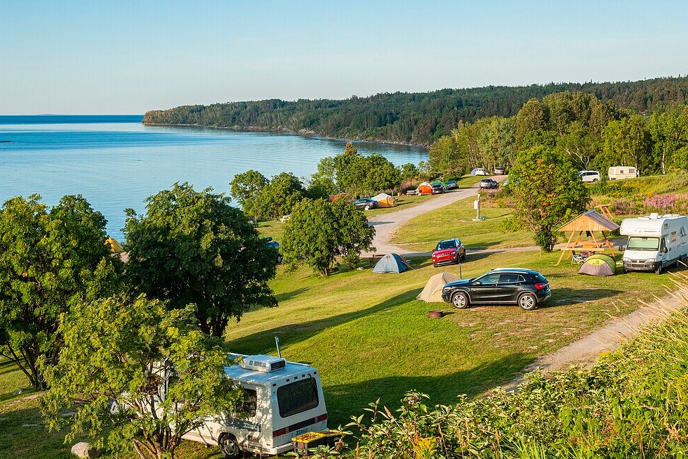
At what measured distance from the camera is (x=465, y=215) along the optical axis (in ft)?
215

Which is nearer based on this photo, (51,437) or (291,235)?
(51,437)

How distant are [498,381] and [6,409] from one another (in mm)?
14826

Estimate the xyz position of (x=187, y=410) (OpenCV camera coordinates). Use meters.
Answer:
(-3.12, 3.58, 13.28)

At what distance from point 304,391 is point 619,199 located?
149 feet

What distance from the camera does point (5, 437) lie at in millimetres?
17450

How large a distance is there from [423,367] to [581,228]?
17.2 metres

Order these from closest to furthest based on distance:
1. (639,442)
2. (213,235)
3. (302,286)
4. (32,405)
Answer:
(639,442), (32,405), (213,235), (302,286)

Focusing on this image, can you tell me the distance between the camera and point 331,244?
4566 centimetres

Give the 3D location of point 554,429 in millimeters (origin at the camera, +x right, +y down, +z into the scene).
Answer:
(2816, 2672, 9042)

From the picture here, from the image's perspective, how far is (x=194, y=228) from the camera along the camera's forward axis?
997 inches

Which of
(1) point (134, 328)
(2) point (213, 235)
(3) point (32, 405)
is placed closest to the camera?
(1) point (134, 328)

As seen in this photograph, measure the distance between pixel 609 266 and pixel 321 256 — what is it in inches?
824

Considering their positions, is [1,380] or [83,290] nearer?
[83,290]

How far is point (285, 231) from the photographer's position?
4756cm

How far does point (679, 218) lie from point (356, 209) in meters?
22.2

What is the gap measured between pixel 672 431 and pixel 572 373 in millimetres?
3361

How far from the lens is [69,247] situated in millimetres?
23035

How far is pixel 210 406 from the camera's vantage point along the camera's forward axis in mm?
13003

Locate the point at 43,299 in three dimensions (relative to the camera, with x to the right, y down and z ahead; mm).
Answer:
(-10291, 2408, 22814)

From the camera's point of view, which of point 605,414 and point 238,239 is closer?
point 605,414

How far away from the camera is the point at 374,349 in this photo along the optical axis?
73.6 feet

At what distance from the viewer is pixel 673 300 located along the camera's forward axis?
2305 centimetres
